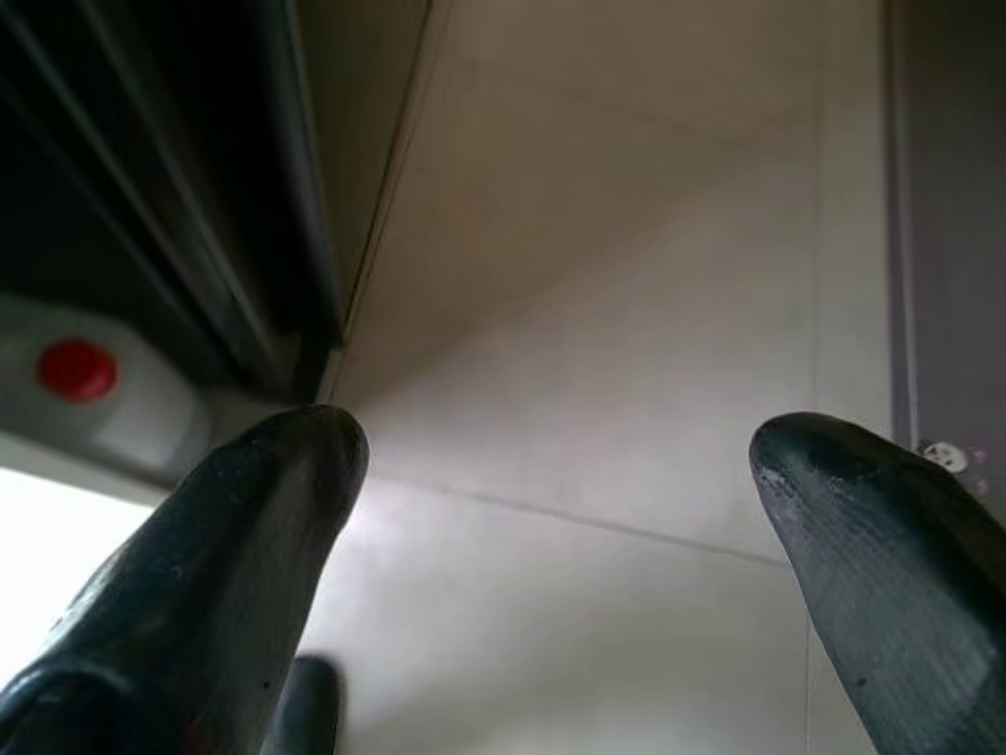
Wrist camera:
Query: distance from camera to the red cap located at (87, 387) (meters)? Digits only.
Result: 0.449
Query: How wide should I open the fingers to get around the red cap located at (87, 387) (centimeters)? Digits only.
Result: 5.5
